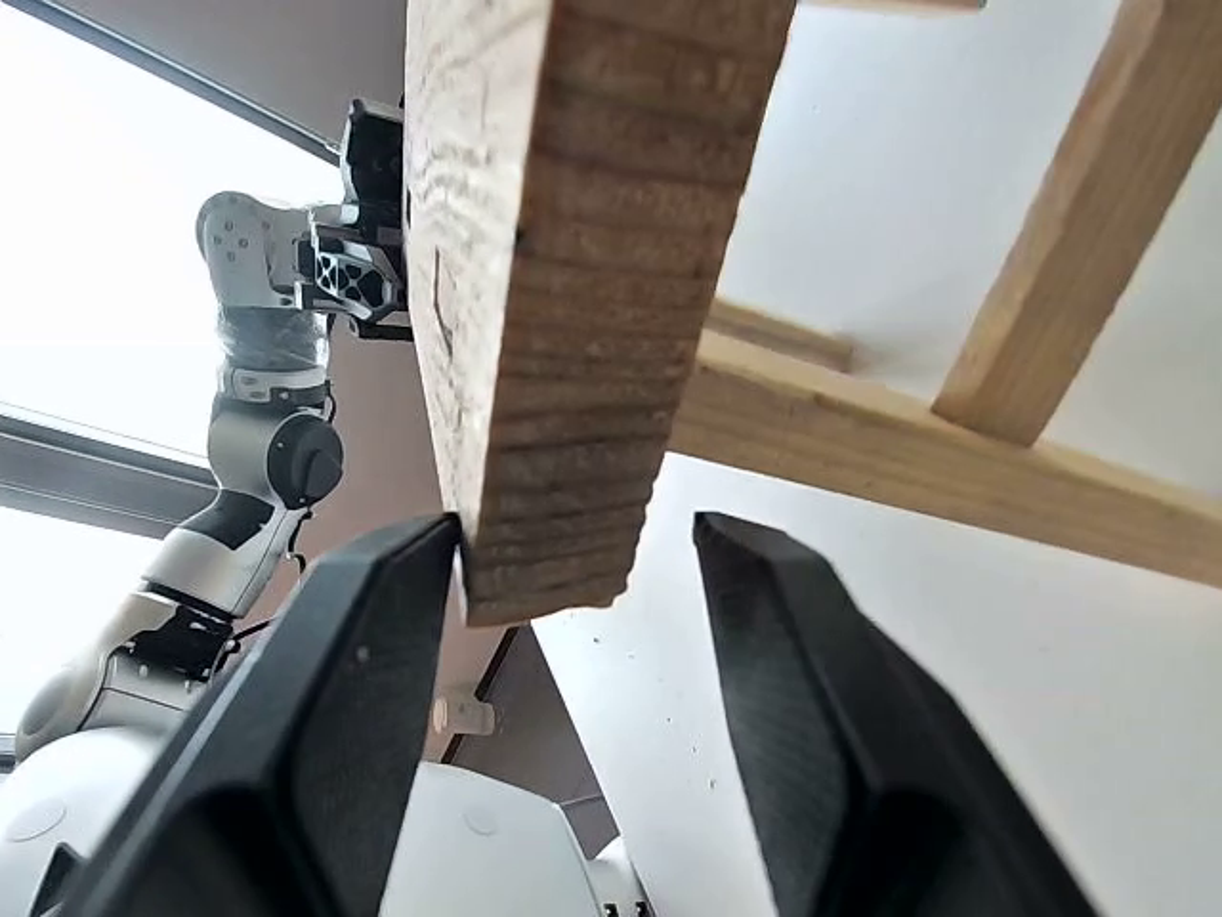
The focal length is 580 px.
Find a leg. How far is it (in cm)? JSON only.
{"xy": [1091, 209], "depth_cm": 10.4}
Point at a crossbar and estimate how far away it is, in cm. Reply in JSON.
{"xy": [919, 447], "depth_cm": 11.4}
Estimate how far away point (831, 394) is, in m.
0.11
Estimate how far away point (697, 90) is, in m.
0.07
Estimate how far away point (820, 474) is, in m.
0.11
